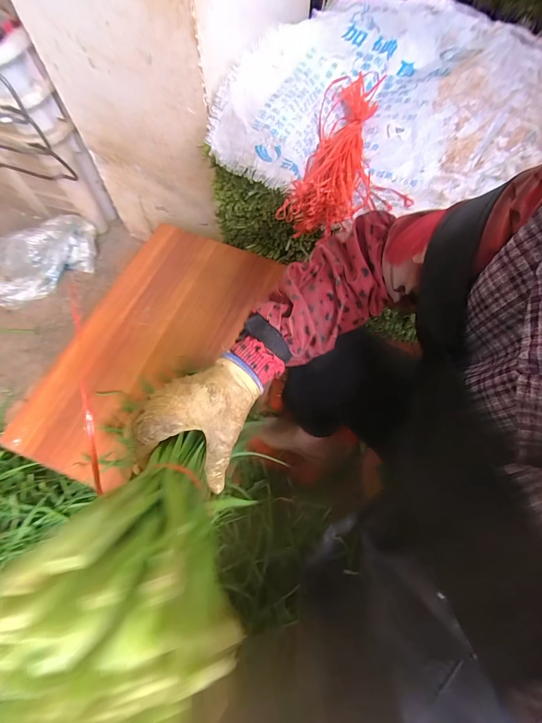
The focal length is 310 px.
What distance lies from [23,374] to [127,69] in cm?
82.8

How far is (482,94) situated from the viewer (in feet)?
2.39

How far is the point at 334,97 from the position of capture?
72.7cm

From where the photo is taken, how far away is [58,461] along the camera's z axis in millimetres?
514

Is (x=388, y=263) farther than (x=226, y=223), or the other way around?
(x=226, y=223)

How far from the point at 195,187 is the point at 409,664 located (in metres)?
0.99

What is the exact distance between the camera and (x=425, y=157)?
26.48 inches

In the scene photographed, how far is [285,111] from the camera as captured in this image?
0.62 metres

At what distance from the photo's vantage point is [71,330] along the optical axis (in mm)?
977

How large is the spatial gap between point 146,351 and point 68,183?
694mm

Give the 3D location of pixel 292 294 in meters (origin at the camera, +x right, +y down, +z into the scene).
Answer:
(0.023, -0.072, 0.330)

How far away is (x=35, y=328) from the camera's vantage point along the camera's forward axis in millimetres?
981

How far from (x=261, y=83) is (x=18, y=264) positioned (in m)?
0.83

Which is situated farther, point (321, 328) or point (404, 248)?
point (321, 328)

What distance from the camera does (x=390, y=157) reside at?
0.69 meters

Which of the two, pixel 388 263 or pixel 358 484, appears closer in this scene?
pixel 388 263

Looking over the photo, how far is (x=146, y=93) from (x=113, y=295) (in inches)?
16.98

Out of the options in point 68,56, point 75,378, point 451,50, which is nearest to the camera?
point 75,378

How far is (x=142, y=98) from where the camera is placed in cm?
66.2

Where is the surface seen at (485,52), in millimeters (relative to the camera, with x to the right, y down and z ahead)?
(560, -806, 810)

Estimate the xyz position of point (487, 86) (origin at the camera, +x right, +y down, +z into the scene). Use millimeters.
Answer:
(515, -653, 736)

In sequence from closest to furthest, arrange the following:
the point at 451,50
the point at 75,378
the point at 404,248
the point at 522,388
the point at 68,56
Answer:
1. the point at 522,388
2. the point at 404,248
3. the point at 75,378
4. the point at 68,56
5. the point at 451,50

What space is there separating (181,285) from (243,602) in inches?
28.10
